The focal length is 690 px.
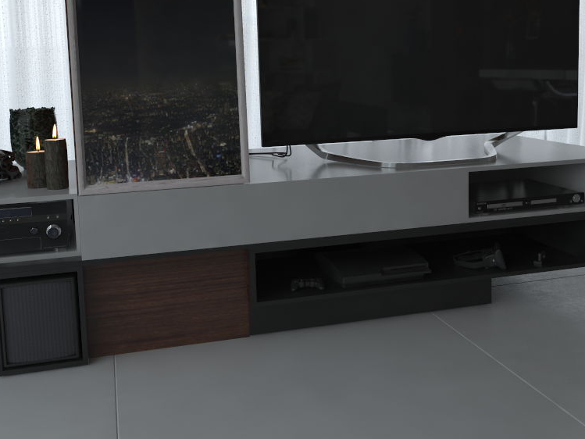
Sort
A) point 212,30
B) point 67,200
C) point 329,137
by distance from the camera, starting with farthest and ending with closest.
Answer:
point 329,137, point 67,200, point 212,30

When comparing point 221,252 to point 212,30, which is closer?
point 212,30

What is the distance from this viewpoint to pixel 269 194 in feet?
6.96

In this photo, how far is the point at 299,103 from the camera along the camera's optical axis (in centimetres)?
230

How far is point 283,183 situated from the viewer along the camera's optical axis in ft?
6.98

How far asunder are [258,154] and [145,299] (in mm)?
814

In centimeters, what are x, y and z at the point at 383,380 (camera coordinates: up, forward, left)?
(-43, 194, -25)

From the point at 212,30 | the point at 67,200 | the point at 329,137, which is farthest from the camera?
the point at 329,137

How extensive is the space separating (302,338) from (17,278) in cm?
88

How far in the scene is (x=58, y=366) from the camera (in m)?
2.06

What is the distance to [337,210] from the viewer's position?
2.19m

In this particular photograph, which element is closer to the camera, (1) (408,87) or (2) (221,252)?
(2) (221,252)

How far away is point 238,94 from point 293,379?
0.84m

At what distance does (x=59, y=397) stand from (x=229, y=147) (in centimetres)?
83

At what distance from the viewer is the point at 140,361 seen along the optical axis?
2105 millimetres

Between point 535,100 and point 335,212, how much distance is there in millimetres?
939

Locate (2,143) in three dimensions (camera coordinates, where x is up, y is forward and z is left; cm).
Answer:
(37, 336, 142)

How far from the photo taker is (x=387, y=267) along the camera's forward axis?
231cm

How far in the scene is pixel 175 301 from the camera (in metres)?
2.17

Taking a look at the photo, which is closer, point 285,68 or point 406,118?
point 285,68

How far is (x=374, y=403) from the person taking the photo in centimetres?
181

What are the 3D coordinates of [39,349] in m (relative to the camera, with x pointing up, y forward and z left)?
(-0.37, 2.04, 0.73)

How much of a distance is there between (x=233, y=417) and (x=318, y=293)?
591 millimetres
